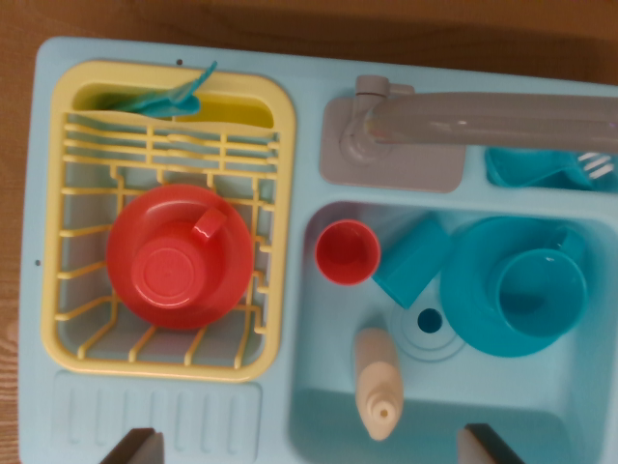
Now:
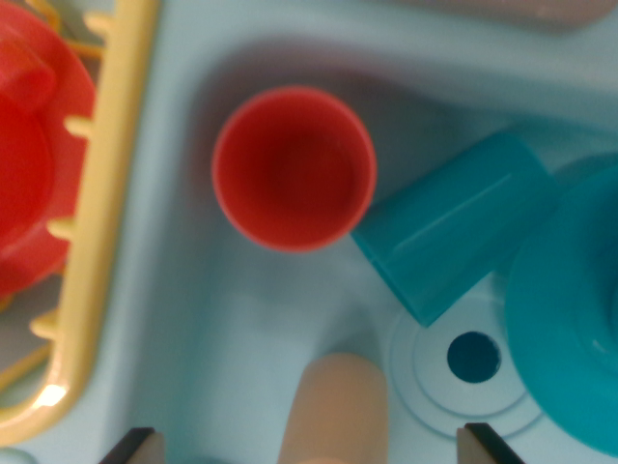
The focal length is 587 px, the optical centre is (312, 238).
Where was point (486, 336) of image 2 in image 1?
[434, 310]
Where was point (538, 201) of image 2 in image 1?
[447, 247]
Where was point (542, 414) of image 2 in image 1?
[464, 343]
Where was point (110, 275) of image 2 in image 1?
[283, 305]
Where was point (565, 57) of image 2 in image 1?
[445, 200]
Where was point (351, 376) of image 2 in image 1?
[377, 336]
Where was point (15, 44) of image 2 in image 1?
[215, 212]
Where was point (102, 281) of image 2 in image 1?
[282, 308]
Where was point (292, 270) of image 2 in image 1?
[339, 291]
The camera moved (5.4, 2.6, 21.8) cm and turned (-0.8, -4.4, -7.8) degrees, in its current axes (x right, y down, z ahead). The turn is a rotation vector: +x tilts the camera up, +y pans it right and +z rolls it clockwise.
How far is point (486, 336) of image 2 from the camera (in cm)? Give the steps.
In image 1: (434, 310)
Lens distortion: small
With the camera's turn undone = (434, 310) rotated by (0.8, 4.4, 7.8) degrees = (471, 322)
Parallax in x = 471 - 486 = -15 px
Pixels from centre = 471 - 312 = 159 px
Depth = (focal length * move right - pixels from centre * move ahead) / parallax = (587 * 5.4 - 159 * 21.8) / (-15) = (3169.8 - 3466.2) / (-15) = -296.4 / (-15) = 19.8 cm
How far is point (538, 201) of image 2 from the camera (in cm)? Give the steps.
In image 1: (447, 247)
Lens distortion: small
With the camera's turn undone = (447, 247) rotated by (0.8, 4.4, 7.8) degrees = (493, 261)
Parallax in y = 261 - 201 = 60 px
Pixels from centre = 261 - 238 = 23 px
Depth = (focal length * move down - pixels from centre * move ahead) / parallax = (587 * 2.6 - 23 * 21.8) / 60 = (1526.2 - 501.4) / 60 = 1024.8 / 60 = 17.1 cm
